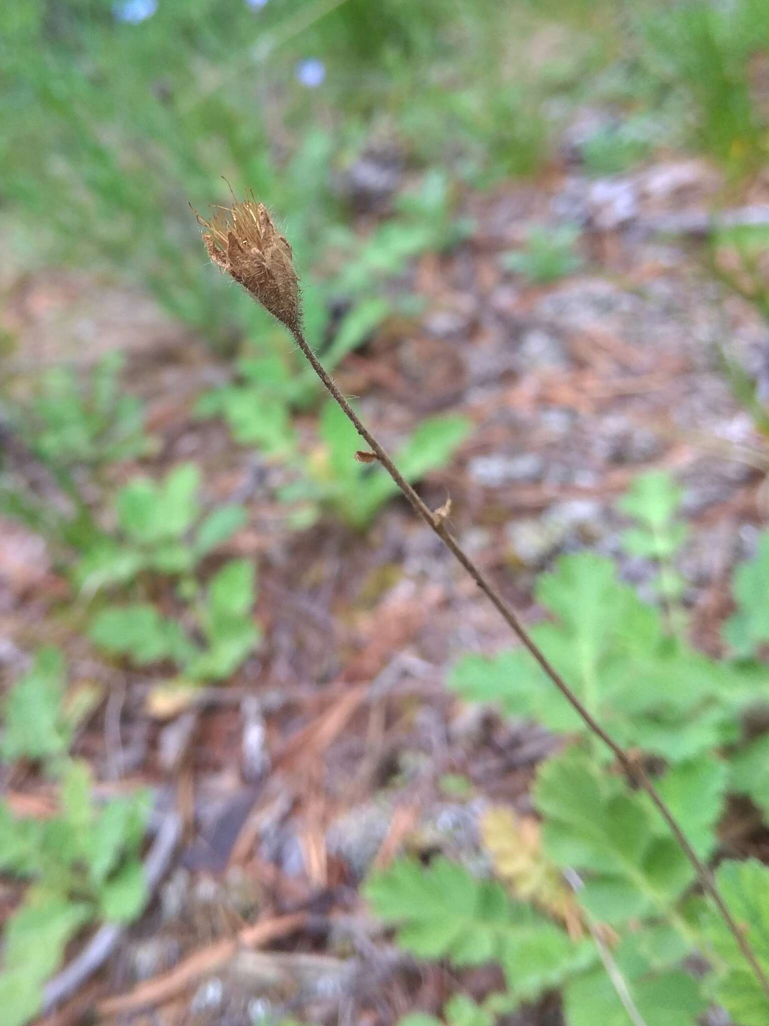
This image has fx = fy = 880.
Tell which is farther away: the dried seed head at x=255, y=258 or the yellowed leaf at x=528, y=865. Reply in plain English.
Measured from the camera, the farther of the dried seed head at x=255, y=258 and the yellowed leaf at x=528, y=865 is the yellowed leaf.
